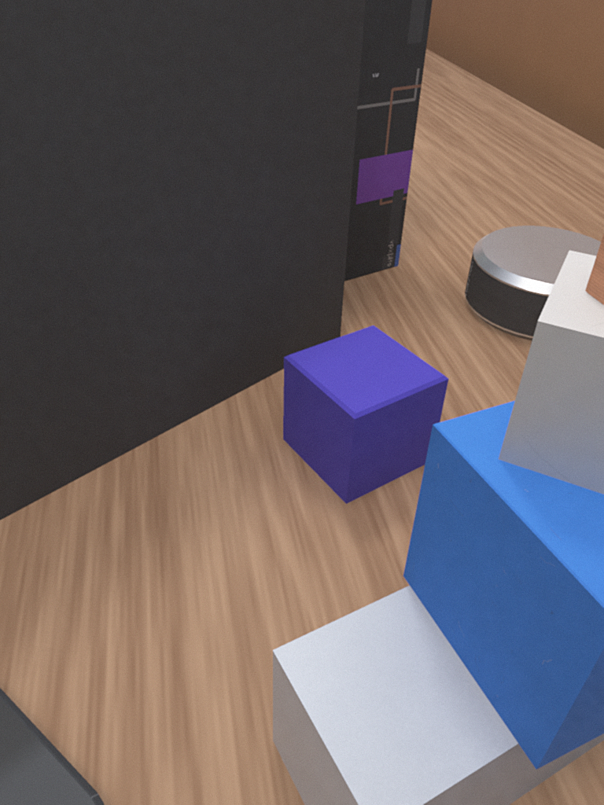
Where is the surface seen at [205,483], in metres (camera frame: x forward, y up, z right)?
(0.269, -0.033, -0.039)

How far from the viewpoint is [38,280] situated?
216 mm

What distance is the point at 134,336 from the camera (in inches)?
10.08

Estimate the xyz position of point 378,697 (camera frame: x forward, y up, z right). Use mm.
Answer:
(151, -68, 18)

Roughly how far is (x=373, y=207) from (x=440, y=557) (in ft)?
0.916

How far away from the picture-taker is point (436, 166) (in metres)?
0.589

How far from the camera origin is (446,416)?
1.010 ft

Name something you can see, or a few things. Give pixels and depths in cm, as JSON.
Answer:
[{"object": "block", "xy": [360, 410], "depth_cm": 23.5}]

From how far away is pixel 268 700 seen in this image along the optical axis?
198 mm

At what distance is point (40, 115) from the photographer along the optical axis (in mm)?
193

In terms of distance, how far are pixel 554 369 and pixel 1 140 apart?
0.538 feet

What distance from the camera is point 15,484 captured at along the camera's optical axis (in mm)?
248

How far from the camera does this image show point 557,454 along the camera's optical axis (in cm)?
12.9

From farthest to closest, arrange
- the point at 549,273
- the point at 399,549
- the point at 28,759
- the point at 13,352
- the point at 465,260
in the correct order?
the point at 465,260 → the point at 549,273 → the point at 399,549 → the point at 13,352 → the point at 28,759

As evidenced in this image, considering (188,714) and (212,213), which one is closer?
(188,714)

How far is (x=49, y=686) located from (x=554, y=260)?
316 mm

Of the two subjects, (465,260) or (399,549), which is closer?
(399,549)

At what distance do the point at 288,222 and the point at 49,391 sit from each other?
4.87 inches
